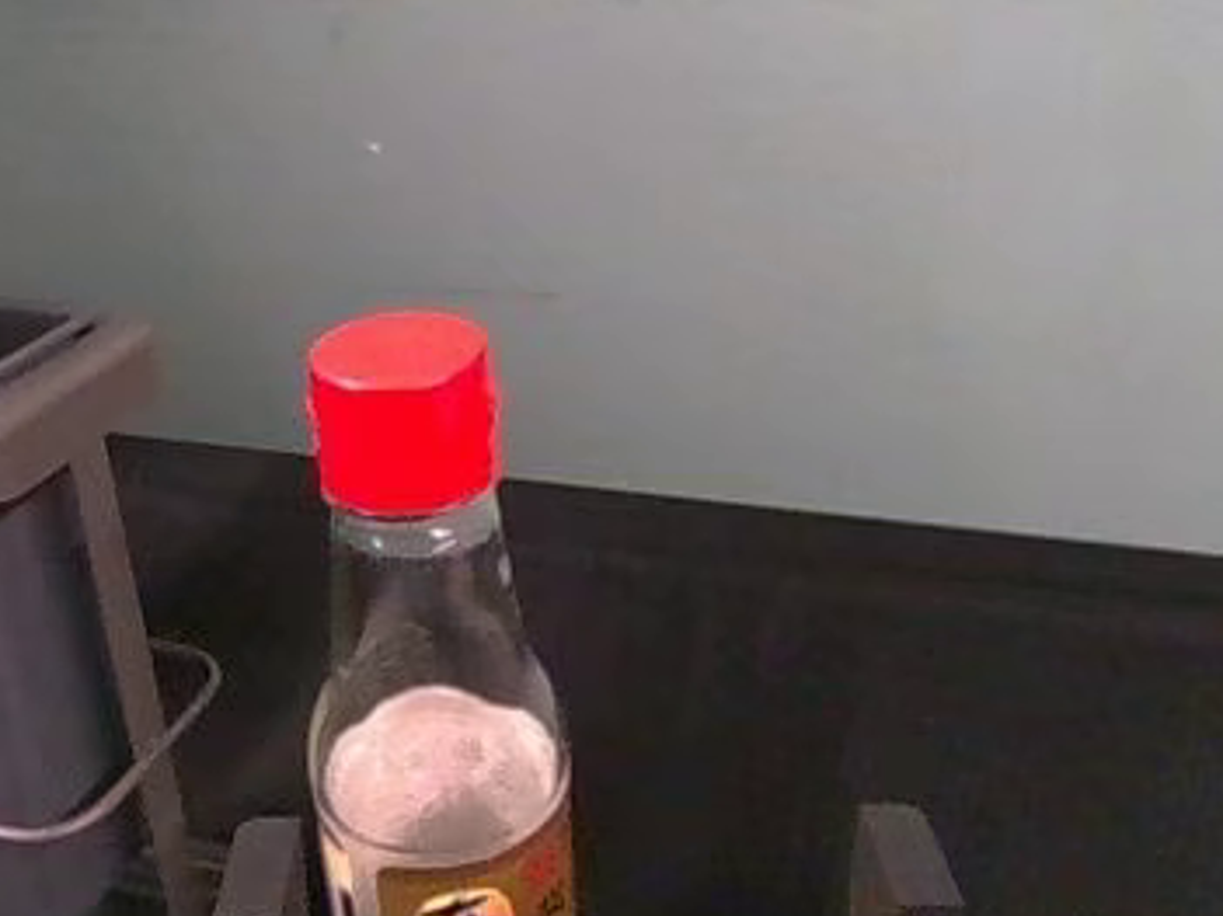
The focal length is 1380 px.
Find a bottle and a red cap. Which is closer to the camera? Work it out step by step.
Bottle: at (437, 733), depth ≈ 23.5 cm
Red cap: at (398, 381), depth ≈ 21.1 cm
Compare the depths: 21.1 < 23.5
Answer: red cap
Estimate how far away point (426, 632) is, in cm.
23.2
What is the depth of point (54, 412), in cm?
23.1
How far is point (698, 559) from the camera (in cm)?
46.6
